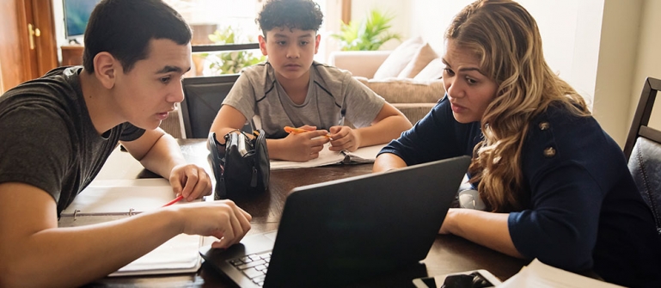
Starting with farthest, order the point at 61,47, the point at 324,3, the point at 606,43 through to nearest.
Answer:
the point at 324,3, the point at 61,47, the point at 606,43

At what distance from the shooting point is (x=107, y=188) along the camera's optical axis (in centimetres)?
131

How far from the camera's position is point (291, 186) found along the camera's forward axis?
137 centimetres

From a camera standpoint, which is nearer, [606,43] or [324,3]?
[606,43]

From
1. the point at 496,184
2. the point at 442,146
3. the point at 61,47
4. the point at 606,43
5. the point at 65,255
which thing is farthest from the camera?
the point at 61,47

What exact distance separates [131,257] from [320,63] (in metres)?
1.30

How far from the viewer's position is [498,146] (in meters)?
1.11

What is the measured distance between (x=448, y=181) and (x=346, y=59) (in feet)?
13.6

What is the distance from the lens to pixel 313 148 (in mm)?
1594

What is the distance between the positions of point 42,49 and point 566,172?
4743 mm

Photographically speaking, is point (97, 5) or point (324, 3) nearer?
point (97, 5)

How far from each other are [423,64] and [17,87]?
10.5ft

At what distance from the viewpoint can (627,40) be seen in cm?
238

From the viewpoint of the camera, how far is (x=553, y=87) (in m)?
1.15

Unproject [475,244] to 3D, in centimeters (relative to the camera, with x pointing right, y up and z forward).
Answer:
(26, -18, 102)

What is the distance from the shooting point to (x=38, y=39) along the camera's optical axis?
467cm

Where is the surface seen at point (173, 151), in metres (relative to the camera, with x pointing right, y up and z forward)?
(-0.41, -0.02, 1.47)

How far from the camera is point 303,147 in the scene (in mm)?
1579

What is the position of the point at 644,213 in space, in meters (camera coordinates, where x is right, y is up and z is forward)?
(0.63, -0.14, 1.14)

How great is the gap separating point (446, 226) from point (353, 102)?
98cm

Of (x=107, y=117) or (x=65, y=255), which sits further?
(x=107, y=117)

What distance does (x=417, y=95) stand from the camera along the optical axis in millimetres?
2639

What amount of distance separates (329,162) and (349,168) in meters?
0.07
